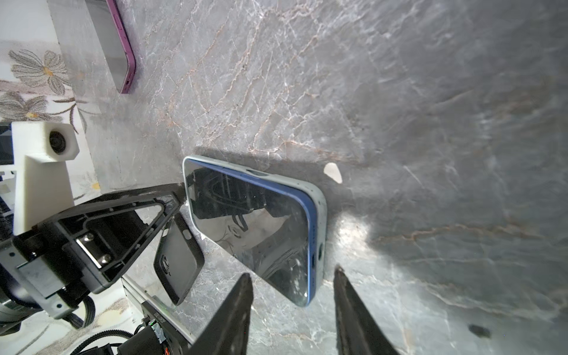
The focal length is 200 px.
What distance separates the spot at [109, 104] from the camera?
Depth: 13.4 inches.

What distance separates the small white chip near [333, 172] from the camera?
Depth: 4.4 inches.

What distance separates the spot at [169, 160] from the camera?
Depth: 9.4 inches.

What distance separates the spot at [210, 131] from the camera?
Depth: 6.9 inches.

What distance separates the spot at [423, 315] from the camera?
Depth: 3.9 inches.

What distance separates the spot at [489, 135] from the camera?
Depth: 2.9 inches.

